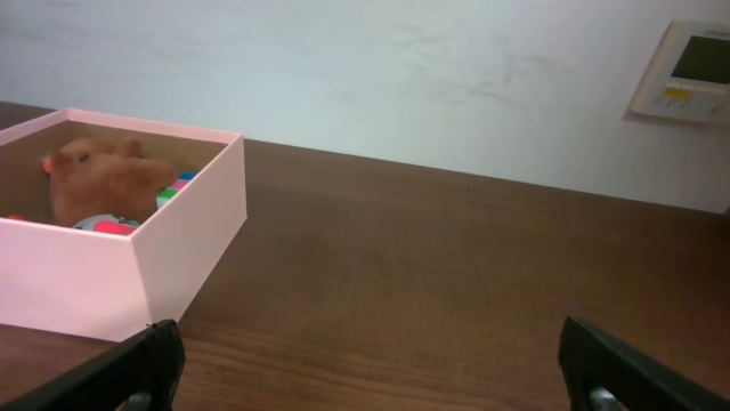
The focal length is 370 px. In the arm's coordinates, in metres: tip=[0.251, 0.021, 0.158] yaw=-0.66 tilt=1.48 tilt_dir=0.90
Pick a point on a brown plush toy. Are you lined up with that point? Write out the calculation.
Brown plush toy: pixel (107, 182)
Where the gripper would land if lowered straight down: below the image
Offset right in the image ≈ -0.218 m
Offset up in the image ≈ 0.228 m
Image right, in the arm's axes = (cos(yaw), sin(yaw)) = (cos(-0.66), sin(-0.66)) = (0.790, -0.613)
Image up, in the arm's axes = (-sin(yaw), cos(yaw)) = (0.613, 0.790)
Move = offset right × image right + offset up × image up = -0.218 × (0.790, -0.613) + 0.228 × (0.613, 0.790) = (-0.032, 0.314) m
New position = tip + move = (0.251, 0.021) + (-0.032, 0.314) = (0.219, 0.335) m
Distance to move = √((-0.032)² + 0.314²) = 0.316 m
Lined up (within 0.02 m)? 0.316 ≥ 0.02, so no
